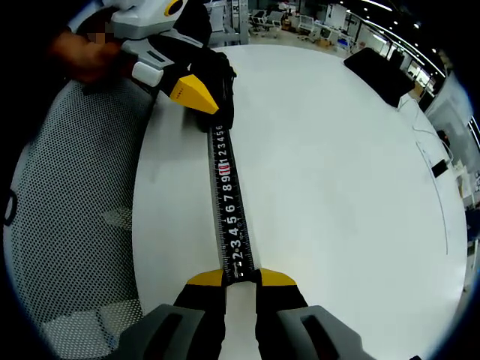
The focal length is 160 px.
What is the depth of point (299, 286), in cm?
12.0
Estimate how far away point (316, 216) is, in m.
0.145
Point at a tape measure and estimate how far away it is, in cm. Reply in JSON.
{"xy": [229, 214], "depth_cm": 12.4}
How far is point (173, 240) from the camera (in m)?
0.138
